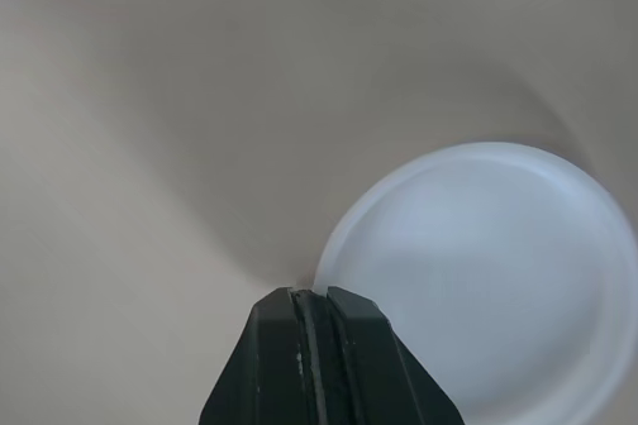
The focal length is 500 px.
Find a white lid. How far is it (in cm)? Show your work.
Location: (498, 258)
Edges: (395, 172), (610, 396)
Apparent span = sqrt((610 - 395)^2 + (396 - 172)^2) = 310 px
True span: about 5.5 cm
Depth = focal length * true span / apparent span = 500 * 5.5 / 310 = 8.9 cm
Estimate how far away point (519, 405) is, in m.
0.101
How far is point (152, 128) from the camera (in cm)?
10.5
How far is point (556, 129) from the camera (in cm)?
10.6
